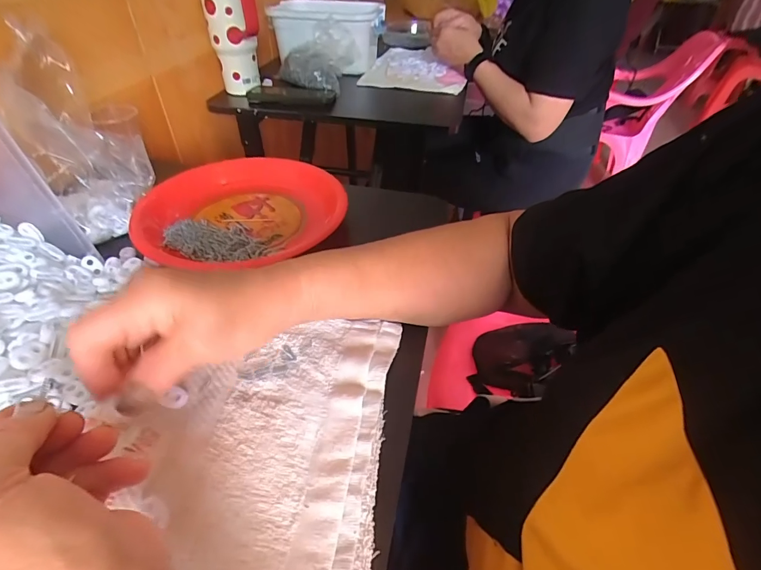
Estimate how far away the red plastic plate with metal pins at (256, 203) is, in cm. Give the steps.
Edge pixels: (130, 219), (348, 207)
Physical size ≈ 25.0 cm
Size in pixels = √((348 − 130)² + (219 − 207)²) = 218 px
Focal length ≈ 400 px
Distance = focal length × physical size ÷ size in pixels = 400 × 25.0 ÷ 218 = 45.9 cm
